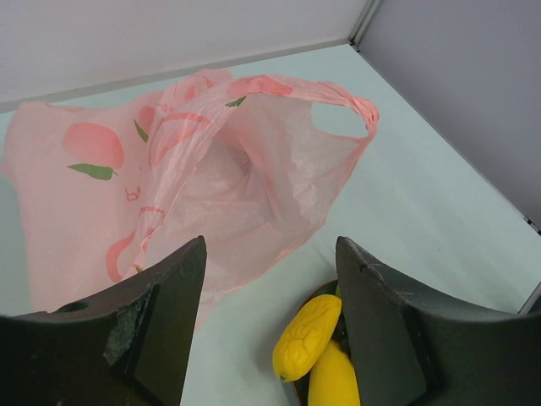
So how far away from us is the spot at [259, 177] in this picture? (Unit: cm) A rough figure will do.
52 cm.
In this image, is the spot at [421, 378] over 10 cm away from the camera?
Nope.
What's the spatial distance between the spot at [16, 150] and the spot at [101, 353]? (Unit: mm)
308 mm.
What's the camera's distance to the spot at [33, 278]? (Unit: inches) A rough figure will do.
9 in.
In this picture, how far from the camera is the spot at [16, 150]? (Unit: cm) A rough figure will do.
29 cm.
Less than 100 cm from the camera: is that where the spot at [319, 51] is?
Yep.
